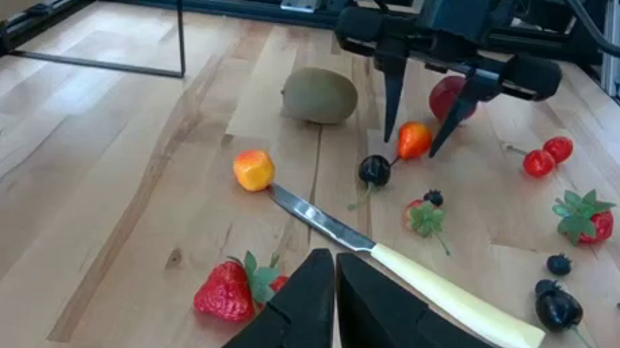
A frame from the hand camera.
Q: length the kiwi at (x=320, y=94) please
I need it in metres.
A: 0.071 metres.
